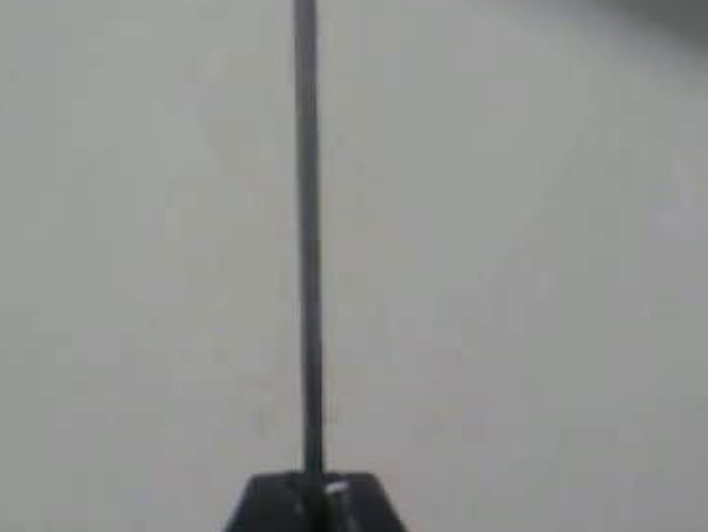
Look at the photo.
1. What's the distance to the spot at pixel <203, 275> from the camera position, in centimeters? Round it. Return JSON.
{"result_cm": 22}
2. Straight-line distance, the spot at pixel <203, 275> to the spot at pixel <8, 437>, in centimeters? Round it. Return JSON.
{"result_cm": 6}
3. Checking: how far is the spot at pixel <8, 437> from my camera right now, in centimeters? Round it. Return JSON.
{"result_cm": 23}
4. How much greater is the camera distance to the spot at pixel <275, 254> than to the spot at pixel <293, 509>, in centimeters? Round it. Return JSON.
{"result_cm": 11}
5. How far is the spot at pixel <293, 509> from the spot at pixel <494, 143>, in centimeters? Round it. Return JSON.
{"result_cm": 13}
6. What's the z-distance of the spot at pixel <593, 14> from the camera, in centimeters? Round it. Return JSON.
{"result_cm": 21}
